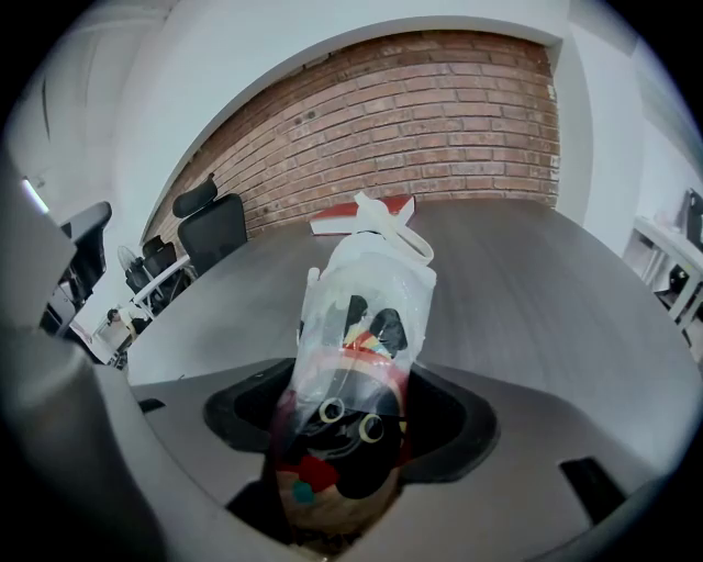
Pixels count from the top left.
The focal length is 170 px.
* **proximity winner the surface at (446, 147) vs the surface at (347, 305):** The surface at (347, 305).
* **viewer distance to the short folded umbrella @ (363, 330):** 0.075 m.
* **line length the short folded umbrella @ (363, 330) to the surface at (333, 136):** 0.831 m.
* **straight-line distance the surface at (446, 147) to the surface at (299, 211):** 0.774 m.
